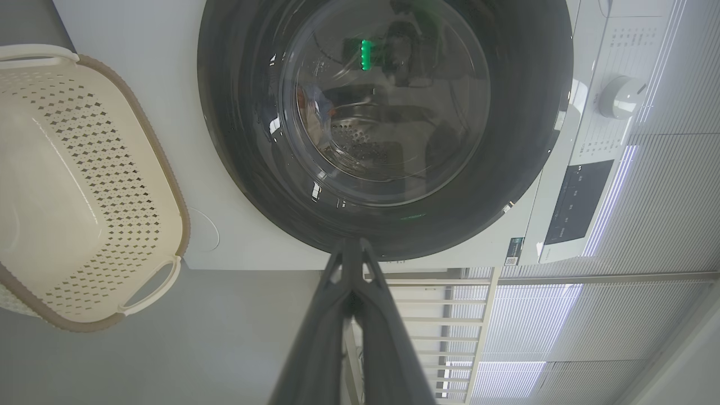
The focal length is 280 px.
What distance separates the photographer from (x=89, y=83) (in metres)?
0.328

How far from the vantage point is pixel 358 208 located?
0.466 m

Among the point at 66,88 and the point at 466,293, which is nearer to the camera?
the point at 66,88

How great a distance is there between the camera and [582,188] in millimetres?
435

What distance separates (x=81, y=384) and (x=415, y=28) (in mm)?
703

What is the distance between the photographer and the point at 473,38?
340 millimetres

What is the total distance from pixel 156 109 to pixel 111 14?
13.2 centimetres

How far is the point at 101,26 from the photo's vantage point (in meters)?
0.357

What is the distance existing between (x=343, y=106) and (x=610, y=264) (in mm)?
765

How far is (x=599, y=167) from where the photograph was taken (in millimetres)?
418

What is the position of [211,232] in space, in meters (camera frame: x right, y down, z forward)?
(-0.297, 0.030, 0.537)

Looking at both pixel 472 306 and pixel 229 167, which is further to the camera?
pixel 472 306

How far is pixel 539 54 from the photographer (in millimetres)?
312

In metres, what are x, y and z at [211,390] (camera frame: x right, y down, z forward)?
(-0.384, 0.443, 0.683)

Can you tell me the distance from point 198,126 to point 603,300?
3.423ft

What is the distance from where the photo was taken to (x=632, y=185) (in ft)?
1.868

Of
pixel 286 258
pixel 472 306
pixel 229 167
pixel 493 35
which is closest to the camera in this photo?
pixel 493 35

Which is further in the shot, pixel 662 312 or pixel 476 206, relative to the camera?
pixel 662 312

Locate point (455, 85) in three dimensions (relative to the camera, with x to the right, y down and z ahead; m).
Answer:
(0.128, -0.179, 0.371)

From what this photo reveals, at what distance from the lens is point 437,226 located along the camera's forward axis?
448mm

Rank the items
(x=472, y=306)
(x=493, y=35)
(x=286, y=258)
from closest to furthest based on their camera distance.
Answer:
(x=493, y=35), (x=286, y=258), (x=472, y=306)

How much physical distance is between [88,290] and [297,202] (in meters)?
0.308

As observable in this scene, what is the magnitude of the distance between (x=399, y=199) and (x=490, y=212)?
0.141 m
